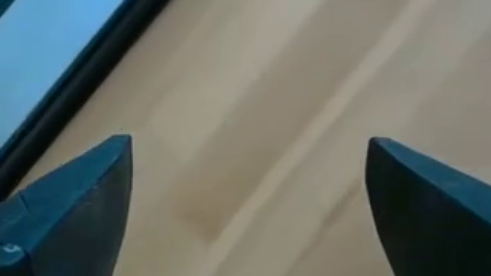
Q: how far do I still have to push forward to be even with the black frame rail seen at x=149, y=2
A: 0.267 m forward.
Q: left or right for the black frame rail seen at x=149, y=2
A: left
